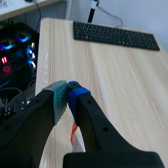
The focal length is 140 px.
- Please estimate how far the keyboard seen at (115, 35) lies from pixel (98, 59). (Unit: meters) Format: JSON
- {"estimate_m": 0.189}
- what is distance of the keyboard seen at (115, 35) to the camera
(Unit: meters) Format: JSON
- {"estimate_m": 0.623}
- Quick one: pixel (162, 7) or pixel (76, 70), which is farther out from the camera? Format: JSON
- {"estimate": "pixel (162, 7)"}
- depth of pixel (98, 59)
(Unit: meters) Format: JSON
- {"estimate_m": 0.521}
- Is pixel (41, 18) nearer to the camera than pixel (24, 99), or the other way round? Format: JSON
- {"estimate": "pixel (24, 99)"}
